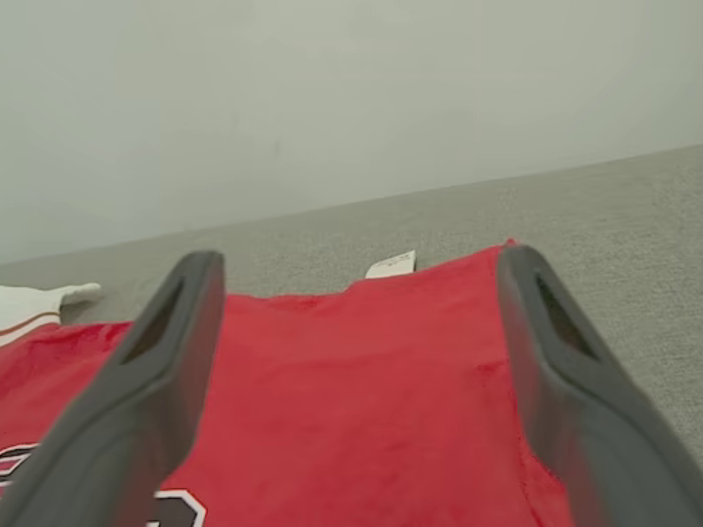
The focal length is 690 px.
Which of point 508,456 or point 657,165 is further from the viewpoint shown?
point 657,165

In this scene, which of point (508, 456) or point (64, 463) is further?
point (508, 456)

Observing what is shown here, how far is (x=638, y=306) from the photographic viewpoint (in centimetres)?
31.2

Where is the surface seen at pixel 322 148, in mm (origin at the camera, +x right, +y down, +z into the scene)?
(-27, -112, 660)

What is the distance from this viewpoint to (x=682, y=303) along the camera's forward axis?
0.31 meters

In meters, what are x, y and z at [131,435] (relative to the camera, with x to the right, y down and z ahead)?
(-0.024, 0.019, 0.079)

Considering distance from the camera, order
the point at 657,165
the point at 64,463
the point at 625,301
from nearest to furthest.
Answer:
1. the point at 64,463
2. the point at 625,301
3. the point at 657,165

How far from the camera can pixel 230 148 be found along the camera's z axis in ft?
2.20

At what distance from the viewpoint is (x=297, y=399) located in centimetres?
30.1

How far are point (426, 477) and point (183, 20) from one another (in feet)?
1.64

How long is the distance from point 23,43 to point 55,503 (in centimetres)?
67.7

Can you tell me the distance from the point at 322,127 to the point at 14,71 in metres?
0.30

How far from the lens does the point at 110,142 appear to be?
681mm

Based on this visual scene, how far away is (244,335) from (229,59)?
36.6 cm

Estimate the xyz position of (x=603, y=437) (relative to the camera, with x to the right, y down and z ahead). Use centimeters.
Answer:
(2.8, 1.9, 7.5)

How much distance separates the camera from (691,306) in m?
0.30

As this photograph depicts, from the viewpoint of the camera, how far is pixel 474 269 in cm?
34.3

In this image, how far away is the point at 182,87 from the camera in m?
0.64

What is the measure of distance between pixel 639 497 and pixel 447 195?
40.9 centimetres

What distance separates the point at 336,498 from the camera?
257 mm

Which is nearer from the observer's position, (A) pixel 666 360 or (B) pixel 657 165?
(A) pixel 666 360

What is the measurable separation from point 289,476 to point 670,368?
0.518 ft

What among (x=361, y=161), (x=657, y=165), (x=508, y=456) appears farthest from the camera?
(x=361, y=161)
